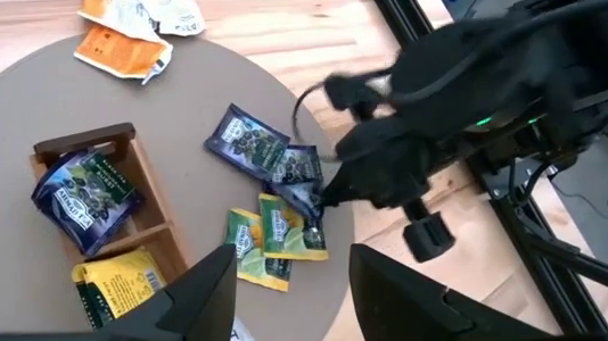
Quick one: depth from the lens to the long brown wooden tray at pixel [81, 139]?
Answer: 26.1 cm.
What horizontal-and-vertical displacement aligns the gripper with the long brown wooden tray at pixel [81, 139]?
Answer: 13.9 cm to the left / 0.6 cm up.
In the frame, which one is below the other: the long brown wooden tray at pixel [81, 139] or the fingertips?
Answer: The fingertips.
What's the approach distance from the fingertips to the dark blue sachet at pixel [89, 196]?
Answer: 14.5 cm.
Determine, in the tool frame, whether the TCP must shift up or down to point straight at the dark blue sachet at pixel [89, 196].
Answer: Down.
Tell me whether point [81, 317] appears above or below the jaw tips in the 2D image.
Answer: Below.
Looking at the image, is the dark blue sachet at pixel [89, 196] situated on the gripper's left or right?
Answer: Left.
